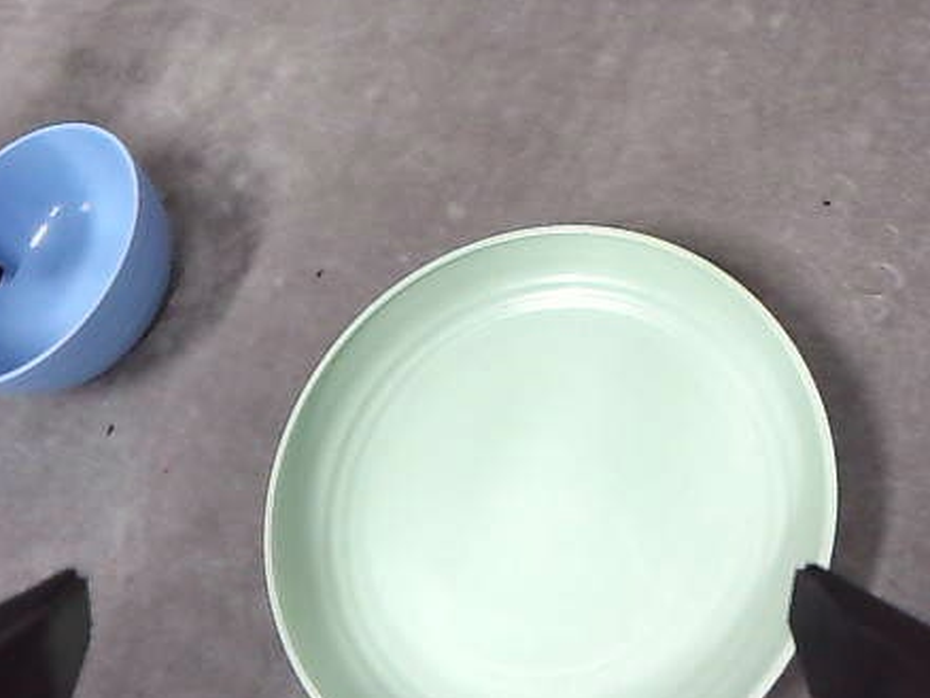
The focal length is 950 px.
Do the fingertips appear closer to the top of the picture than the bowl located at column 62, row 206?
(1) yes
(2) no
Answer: (2) no
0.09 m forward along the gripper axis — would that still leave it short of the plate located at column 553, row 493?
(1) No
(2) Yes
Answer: (2) Yes
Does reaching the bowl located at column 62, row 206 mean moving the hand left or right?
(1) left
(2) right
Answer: (1) left
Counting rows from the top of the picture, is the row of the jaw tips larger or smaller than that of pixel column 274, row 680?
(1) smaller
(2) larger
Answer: (1) smaller
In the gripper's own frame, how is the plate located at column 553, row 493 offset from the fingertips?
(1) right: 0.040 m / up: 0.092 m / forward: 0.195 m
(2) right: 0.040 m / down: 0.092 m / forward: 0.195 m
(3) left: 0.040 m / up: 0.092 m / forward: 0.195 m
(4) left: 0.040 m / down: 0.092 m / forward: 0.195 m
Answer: (2) right: 0.040 m / down: 0.092 m / forward: 0.195 m
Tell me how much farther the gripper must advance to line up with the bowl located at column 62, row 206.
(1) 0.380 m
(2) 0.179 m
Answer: (1) 0.380 m
